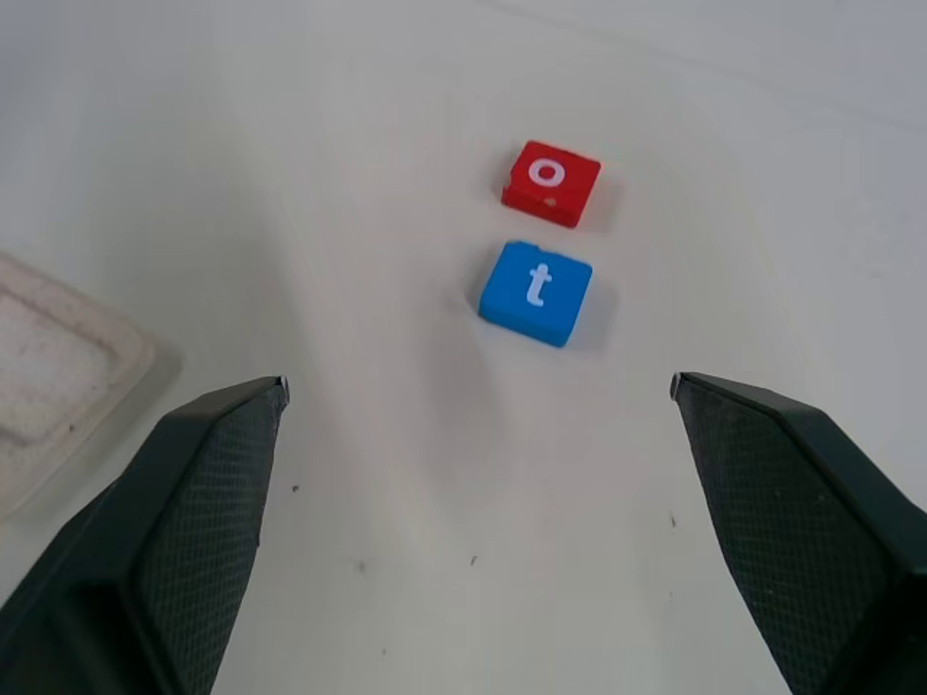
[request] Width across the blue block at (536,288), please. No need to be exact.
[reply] 3 cm
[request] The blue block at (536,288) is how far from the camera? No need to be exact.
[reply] 19 cm
